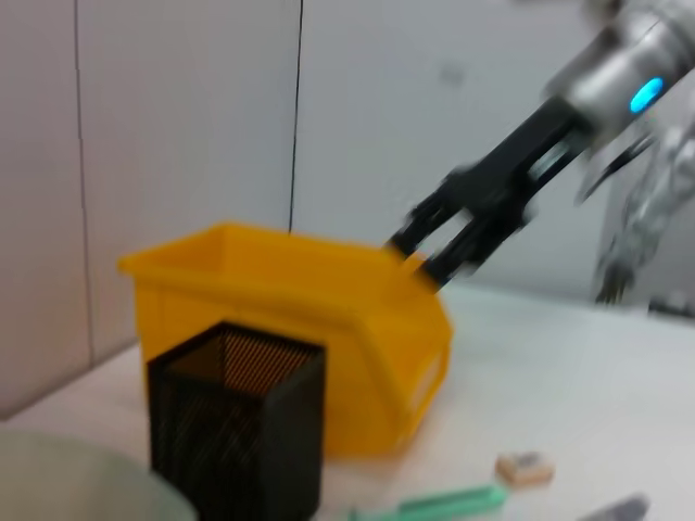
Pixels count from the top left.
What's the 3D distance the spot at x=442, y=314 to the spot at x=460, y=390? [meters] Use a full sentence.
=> Going straight from the spot at x=442, y=314 to the spot at x=460, y=390 covers 0.077 metres.
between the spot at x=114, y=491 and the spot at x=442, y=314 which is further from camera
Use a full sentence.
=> Comparing the spot at x=114, y=491 with the spot at x=442, y=314, the object at greater depth is the spot at x=442, y=314.
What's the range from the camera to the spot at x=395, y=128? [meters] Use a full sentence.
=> Looking through the camera, the spot at x=395, y=128 is about 0.832 metres away.
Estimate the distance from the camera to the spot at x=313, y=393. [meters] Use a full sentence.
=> The spot at x=313, y=393 lies at roughly 0.361 metres from the camera.
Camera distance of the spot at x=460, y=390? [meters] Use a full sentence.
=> The distance between the lens and the spot at x=460, y=390 is 0.559 metres.
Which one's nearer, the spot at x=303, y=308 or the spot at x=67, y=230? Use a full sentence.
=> Of the spot at x=303, y=308 and the spot at x=67, y=230, nearest the camera position is the spot at x=303, y=308.
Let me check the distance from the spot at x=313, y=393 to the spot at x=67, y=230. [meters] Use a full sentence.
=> The segment joining the spot at x=313, y=393 and the spot at x=67, y=230 has a length of 0.257 metres.
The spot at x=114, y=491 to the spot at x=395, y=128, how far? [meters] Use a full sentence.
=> In the real scene, the spot at x=114, y=491 and the spot at x=395, y=128 are separated by 0.600 metres, point to point.
